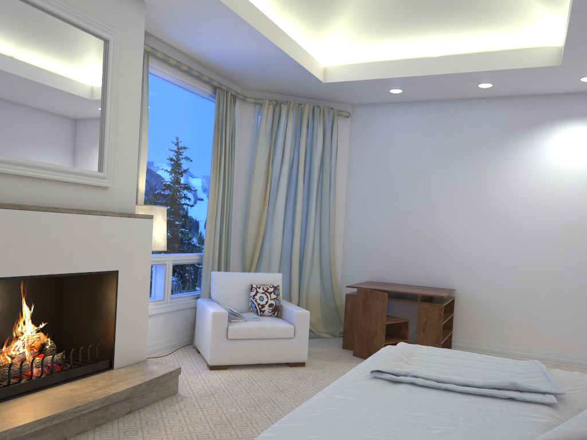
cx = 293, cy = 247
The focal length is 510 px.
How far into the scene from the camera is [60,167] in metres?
2.74

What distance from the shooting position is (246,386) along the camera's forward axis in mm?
3484

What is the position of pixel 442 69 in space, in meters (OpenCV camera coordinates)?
(1.28, -1.52, 4.34)

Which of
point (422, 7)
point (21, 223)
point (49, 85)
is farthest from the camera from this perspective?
point (422, 7)

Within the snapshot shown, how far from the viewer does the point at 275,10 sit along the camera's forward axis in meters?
3.91

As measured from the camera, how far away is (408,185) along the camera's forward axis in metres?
5.29

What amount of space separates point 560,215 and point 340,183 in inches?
85.6

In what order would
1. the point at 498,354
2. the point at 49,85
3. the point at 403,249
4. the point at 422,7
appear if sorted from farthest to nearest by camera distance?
the point at 403,249, the point at 498,354, the point at 422,7, the point at 49,85

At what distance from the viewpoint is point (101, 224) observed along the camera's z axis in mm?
2946

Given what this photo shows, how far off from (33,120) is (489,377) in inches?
97.7

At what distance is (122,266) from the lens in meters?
3.13

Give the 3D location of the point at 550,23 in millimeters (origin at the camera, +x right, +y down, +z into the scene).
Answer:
(1999, -1742, 3955)

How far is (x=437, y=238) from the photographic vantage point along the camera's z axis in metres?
5.17

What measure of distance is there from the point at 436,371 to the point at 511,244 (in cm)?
326

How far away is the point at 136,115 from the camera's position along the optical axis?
3.29 metres

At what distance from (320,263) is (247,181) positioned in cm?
116

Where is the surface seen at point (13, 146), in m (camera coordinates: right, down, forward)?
(-1.39, -0.50, 2.51)

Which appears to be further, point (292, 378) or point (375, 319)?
point (375, 319)

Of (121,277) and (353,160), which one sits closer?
(121,277)

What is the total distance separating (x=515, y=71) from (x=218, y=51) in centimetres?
243

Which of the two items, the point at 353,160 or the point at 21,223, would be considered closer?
the point at 21,223

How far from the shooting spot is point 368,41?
4.55m

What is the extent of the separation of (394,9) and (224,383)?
3277 millimetres
